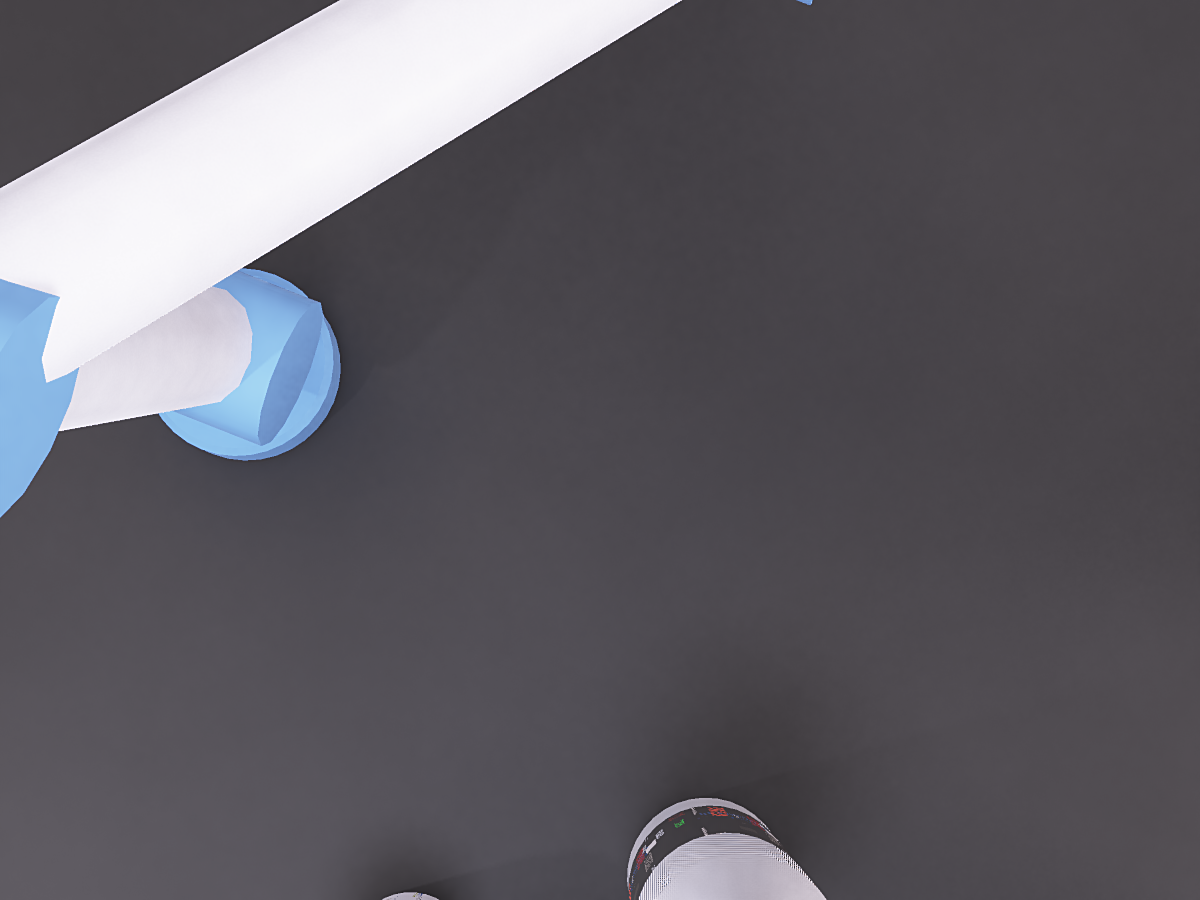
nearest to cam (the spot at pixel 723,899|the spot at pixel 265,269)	spot at pixel 723,899
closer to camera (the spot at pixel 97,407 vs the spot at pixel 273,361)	spot at pixel 97,407
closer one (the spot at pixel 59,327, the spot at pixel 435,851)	spot at pixel 59,327
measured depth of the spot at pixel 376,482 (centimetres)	96.4
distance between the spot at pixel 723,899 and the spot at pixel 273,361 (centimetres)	34.3
